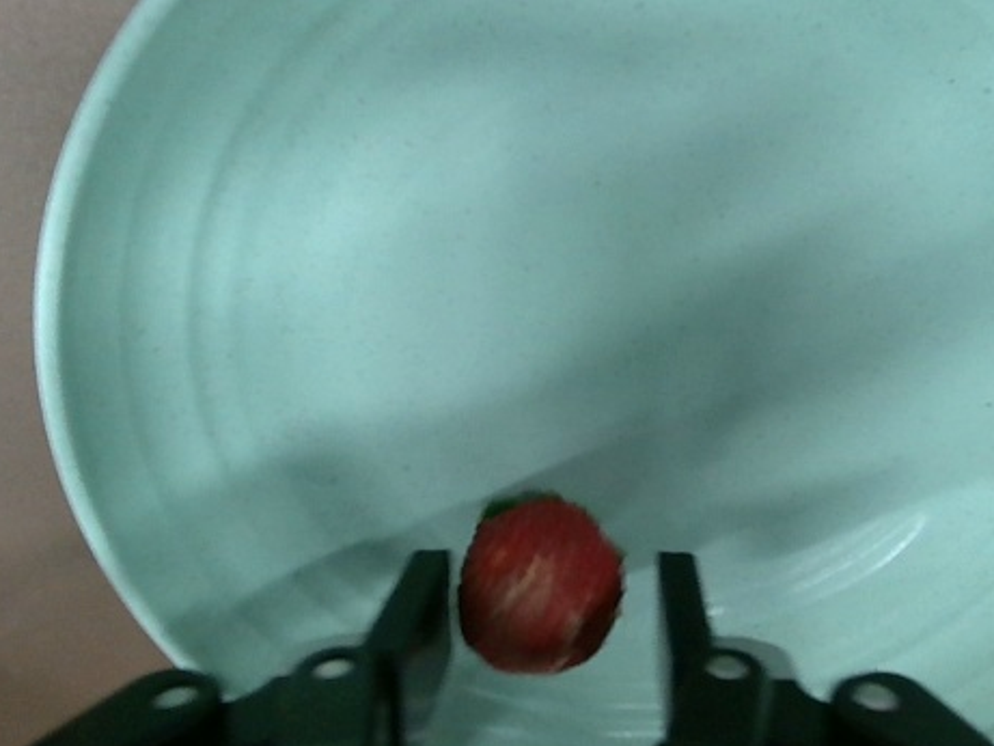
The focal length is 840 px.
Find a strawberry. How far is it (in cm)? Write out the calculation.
Location: (542, 565)
Endpoints: (540, 494), (540, 671)
Size in pixels = 671 - 494 = 177 px
Real size ≈ 3.0 cm
Distance = focal length × real size / size in pixels = 840 × 3.0 / 177 = 14.2 cm
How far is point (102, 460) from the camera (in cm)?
13.2
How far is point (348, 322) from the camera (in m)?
0.14
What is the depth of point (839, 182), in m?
0.14
